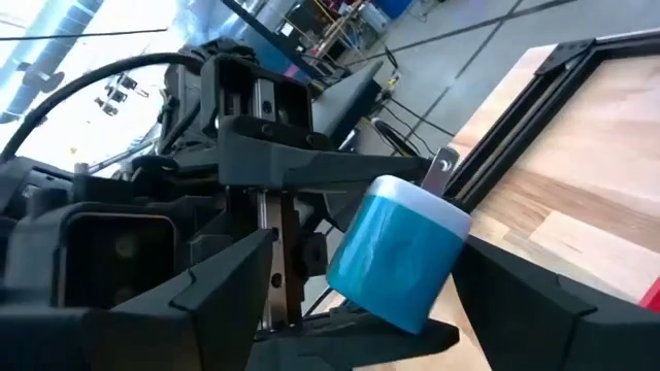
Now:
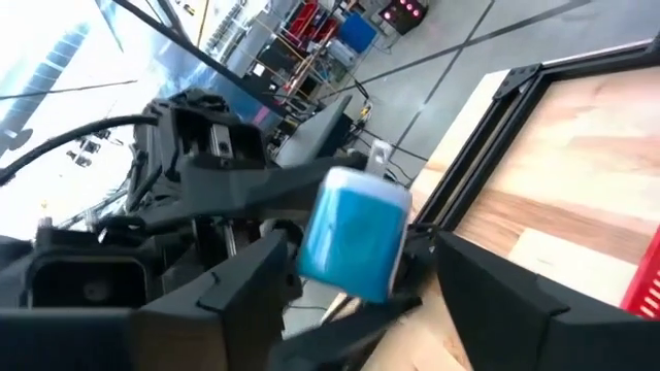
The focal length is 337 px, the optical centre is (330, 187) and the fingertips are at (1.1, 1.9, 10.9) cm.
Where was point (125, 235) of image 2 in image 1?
[159, 175]
